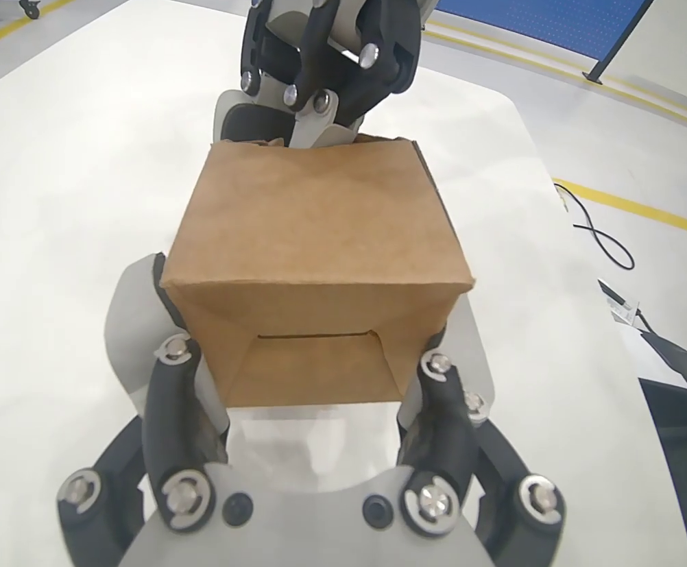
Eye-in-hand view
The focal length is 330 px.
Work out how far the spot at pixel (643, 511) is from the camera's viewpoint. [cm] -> Looks like 19.9 centimetres.
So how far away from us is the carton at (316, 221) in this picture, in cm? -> 10.0 centimetres or so.
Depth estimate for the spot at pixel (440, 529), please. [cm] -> It's 5.5 centimetres away.
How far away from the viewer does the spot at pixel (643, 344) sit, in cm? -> I'd say 64.0 centimetres.
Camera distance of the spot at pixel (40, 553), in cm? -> 11.2 centimetres, roughly.
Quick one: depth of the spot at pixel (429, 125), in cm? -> Roughly 40.4 centimetres.
